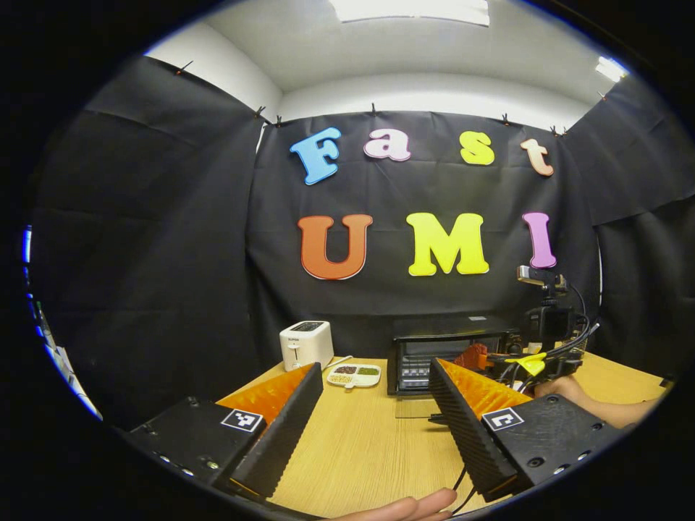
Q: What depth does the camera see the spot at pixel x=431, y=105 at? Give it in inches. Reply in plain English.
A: The depth of the spot at pixel x=431, y=105 is 40.0 inches.
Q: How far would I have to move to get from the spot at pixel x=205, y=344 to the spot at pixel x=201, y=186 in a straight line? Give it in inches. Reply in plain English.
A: The vector from the spot at pixel x=205, y=344 to the spot at pixel x=201, y=186 has a length of 26.2 inches.
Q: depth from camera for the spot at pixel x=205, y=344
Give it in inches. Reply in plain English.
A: From the viewpoint of this photo, the spot at pixel x=205, y=344 is 26.8 inches away.
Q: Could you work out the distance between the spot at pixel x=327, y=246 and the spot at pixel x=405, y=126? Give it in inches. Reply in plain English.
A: From the spot at pixel x=327, y=246 to the spot at pixel x=405, y=126 it is 31.2 inches.
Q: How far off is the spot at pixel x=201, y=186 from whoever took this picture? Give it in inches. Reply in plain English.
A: From the lens, the spot at pixel x=201, y=186 is about 28.5 inches away.
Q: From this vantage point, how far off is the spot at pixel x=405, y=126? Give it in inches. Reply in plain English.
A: Judging by eye, the spot at pixel x=405, y=126 is 37.8 inches from the camera.
